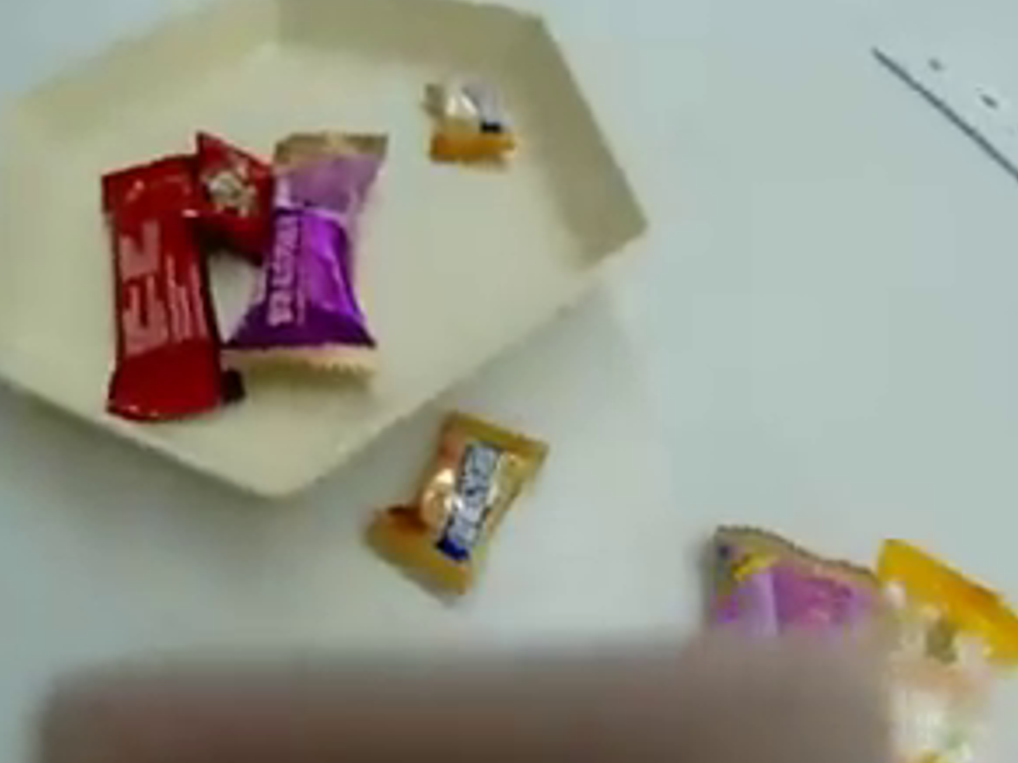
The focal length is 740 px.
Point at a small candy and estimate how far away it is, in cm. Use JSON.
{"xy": [432, 537], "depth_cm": 16.3}
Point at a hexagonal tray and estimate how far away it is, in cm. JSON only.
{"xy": [470, 250], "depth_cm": 21.2}
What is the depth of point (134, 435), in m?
0.157
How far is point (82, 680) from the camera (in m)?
0.144
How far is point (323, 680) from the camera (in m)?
0.149
